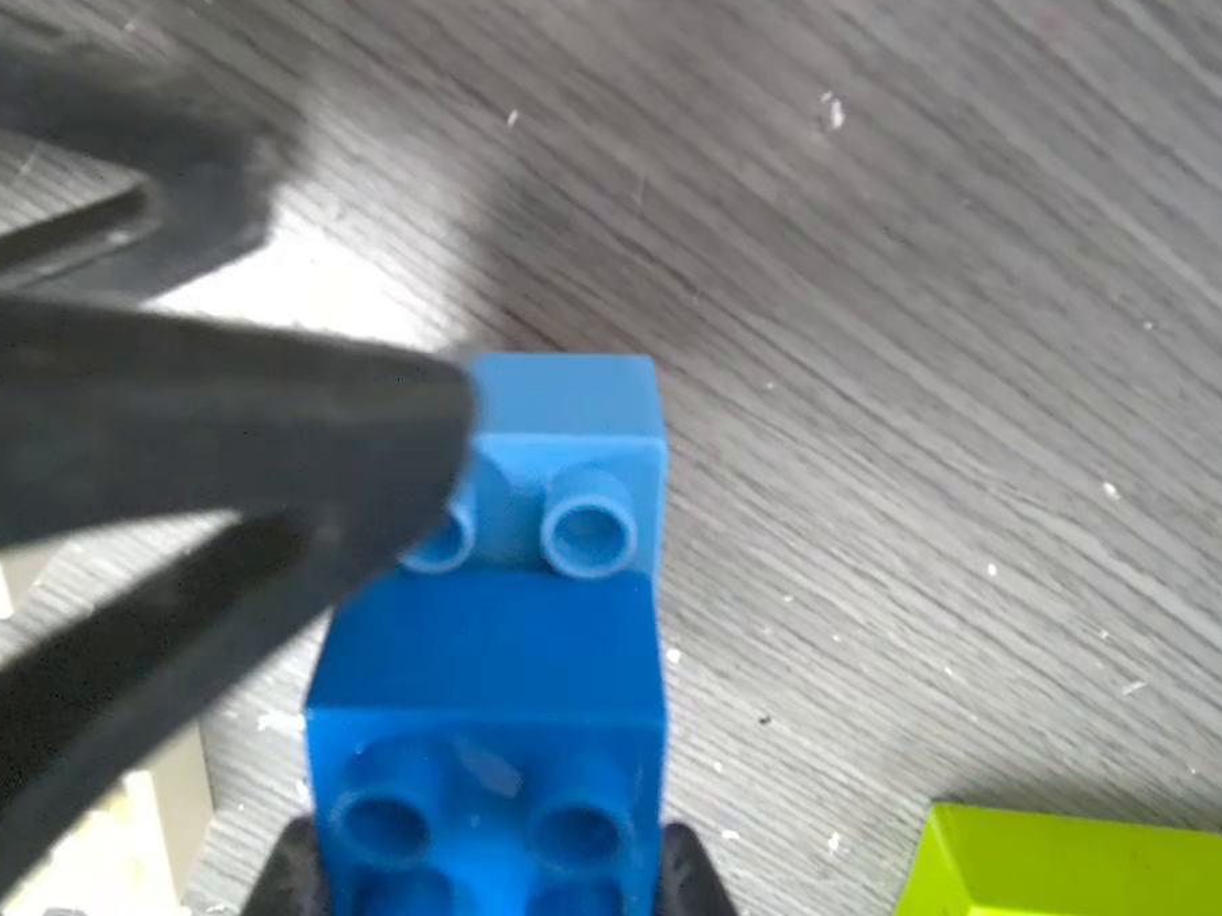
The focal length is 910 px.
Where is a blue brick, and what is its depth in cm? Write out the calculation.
Location: (482, 694)
Edge pixels: (324, 860), (658, 860)
Apparent span = 658 − 324 = 334 px
Physical span ≈ 2.8 cm
Distance from the camera = focal length × physical span / apparent span = 910 × 2.8 / 334 = 7.6 cm
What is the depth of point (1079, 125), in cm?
10.8
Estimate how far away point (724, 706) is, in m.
0.15
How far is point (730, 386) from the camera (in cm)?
12.4
